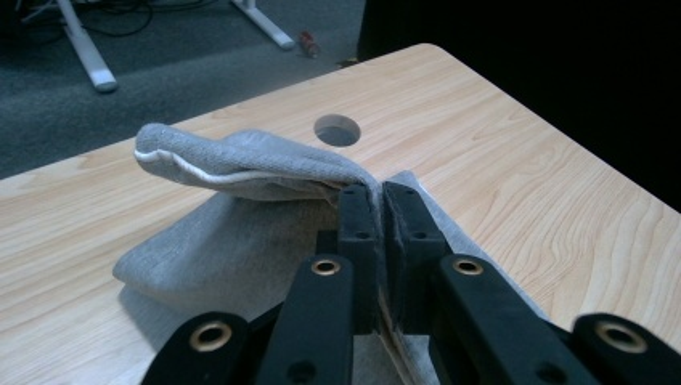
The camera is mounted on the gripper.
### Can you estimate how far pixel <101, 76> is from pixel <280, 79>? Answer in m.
0.64

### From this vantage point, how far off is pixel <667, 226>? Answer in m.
0.36

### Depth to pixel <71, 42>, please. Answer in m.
1.37

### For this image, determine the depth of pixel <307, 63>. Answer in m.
1.53

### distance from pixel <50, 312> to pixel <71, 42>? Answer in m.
1.59

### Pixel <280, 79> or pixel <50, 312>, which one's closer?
pixel <50, 312>

